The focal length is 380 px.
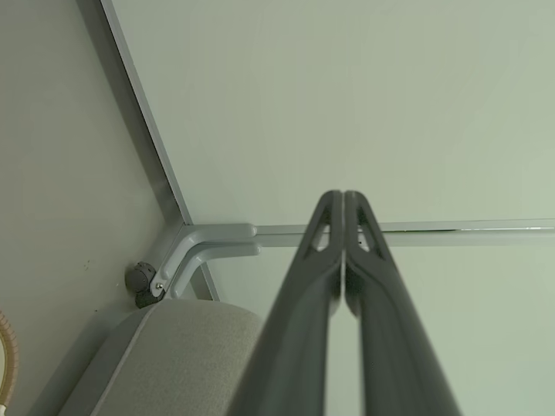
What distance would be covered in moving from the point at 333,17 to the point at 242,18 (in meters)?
0.157

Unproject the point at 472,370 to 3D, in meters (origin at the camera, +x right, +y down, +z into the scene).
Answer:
(0.632, 0.530, 1.172)

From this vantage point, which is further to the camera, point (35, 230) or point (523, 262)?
point (523, 262)

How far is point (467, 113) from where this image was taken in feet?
2.190

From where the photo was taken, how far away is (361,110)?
0.706m

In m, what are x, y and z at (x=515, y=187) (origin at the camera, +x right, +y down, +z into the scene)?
(0.512, -0.041, 0.749)

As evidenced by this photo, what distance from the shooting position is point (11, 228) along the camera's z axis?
592mm

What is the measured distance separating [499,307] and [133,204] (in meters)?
0.968

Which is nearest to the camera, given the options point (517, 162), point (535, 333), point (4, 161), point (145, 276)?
point (4, 161)

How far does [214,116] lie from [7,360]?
511 mm

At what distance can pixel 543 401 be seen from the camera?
48.38 inches

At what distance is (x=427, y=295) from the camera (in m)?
0.994

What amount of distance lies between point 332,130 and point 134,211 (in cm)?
46.7

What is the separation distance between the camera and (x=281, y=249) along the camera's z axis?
0.982m

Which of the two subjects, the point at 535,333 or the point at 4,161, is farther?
the point at 535,333

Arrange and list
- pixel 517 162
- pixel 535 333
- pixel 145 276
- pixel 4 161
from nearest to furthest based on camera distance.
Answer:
pixel 4 161 < pixel 517 162 < pixel 145 276 < pixel 535 333

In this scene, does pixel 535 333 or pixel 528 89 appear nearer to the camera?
pixel 528 89

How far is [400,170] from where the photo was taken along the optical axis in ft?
2.546

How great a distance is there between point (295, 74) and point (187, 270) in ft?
1.788

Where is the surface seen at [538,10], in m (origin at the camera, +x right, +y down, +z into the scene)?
(0.420, -0.320, 0.532)

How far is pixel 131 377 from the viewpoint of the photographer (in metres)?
0.621

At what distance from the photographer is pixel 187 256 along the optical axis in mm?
985

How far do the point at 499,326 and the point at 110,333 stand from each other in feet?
3.265
